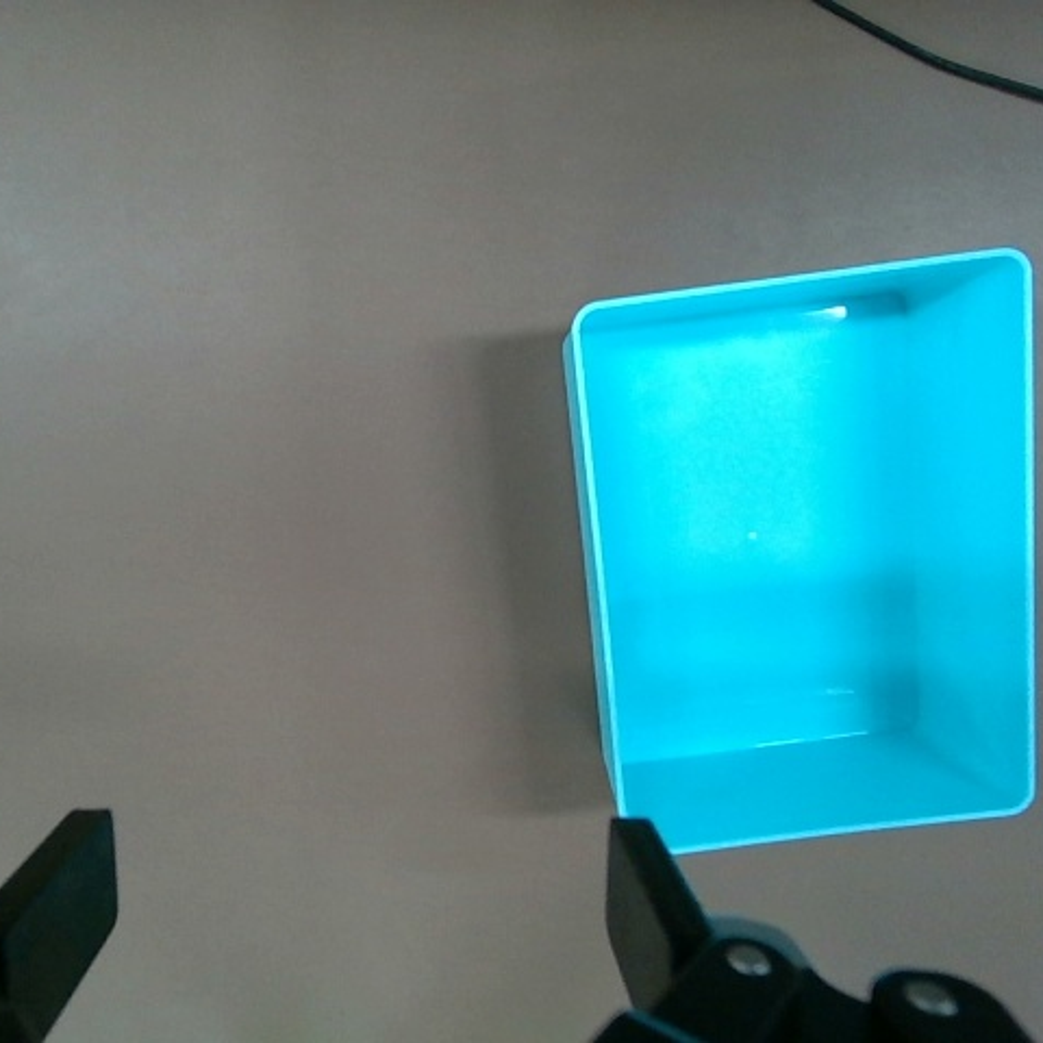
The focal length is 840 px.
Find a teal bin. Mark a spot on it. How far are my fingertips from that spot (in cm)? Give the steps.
Where the fingertips would meet: pixel (369, 831), depth ≈ 16.4 cm
Teal bin: pixel (961, 544), depth ≈ 54.2 cm
Forward = object depth - fingertip depth = 54.2 - 16.4 = 37.8 cm
Right of the fingertips ≈ 36.0 cm
Down from the fingertips ≈ -4.7 cm
Straight-line distance = √(forward² + right² + down²) = √(37.8² + 36.0² + (-4.7)²) = 52.4 cm
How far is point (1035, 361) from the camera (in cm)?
54.2
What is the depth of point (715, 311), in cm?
51.8
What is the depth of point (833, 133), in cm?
52.0
